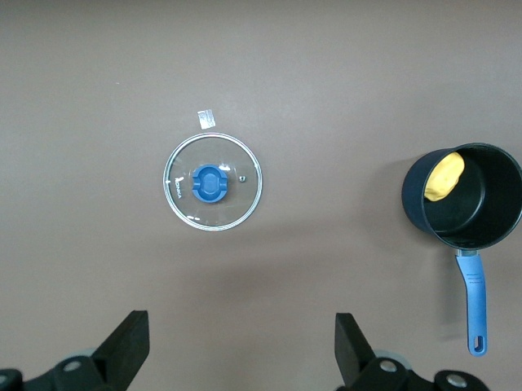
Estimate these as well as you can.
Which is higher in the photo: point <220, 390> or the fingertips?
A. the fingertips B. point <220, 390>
A
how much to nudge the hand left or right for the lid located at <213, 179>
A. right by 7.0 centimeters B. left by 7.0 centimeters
B
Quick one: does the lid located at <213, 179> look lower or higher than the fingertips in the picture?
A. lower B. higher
B
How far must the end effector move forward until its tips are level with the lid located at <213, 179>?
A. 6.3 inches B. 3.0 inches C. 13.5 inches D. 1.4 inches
C
